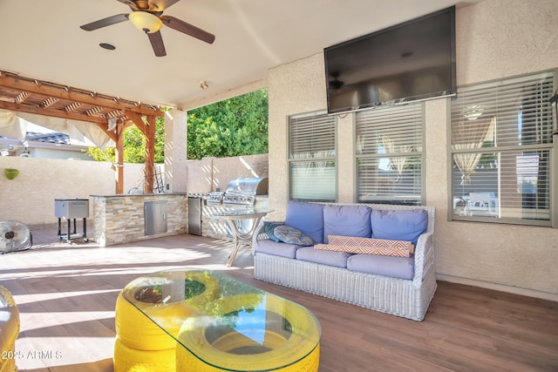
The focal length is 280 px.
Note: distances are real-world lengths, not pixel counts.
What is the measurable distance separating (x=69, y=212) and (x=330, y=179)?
4708mm

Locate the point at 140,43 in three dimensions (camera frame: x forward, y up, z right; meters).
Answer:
(3.88, 1.97, -1.90)

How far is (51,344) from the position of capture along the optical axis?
2.02m

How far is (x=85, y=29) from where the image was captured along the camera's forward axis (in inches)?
112

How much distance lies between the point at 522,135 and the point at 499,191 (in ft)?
1.99

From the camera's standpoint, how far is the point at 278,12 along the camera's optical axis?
3.19 metres

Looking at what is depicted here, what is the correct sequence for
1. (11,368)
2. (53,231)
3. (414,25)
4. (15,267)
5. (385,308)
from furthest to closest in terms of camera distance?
(53,231) > (15,267) > (414,25) > (385,308) > (11,368)

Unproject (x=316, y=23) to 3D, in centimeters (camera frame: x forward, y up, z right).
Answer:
(341, 196, 46)

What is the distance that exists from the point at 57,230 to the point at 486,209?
8746mm

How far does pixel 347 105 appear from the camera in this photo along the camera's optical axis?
12.7 feet

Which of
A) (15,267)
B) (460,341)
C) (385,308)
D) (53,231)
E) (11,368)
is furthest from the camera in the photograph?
(53,231)

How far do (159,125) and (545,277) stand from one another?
14071 mm

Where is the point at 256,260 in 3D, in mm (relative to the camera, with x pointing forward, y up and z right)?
(3414, -907, -269)

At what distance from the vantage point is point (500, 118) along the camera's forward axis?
9.89 feet

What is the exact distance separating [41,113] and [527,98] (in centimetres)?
922

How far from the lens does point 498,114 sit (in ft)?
9.93

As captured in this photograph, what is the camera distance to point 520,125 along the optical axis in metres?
2.90

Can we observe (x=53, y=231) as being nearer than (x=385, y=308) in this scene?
No

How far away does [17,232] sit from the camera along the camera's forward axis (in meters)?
4.74

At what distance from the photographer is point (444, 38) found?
3.09 m

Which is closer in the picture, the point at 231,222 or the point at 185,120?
the point at 231,222

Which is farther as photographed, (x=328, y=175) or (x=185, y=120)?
(x=185, y=120)

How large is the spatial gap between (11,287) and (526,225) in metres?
5.53
